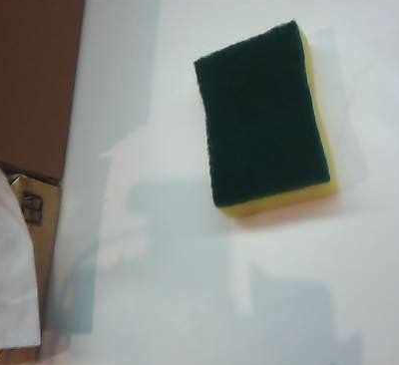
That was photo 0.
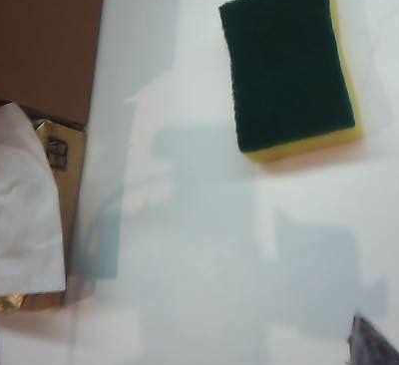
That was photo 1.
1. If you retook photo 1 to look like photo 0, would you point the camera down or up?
up
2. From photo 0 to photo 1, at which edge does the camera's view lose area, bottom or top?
top
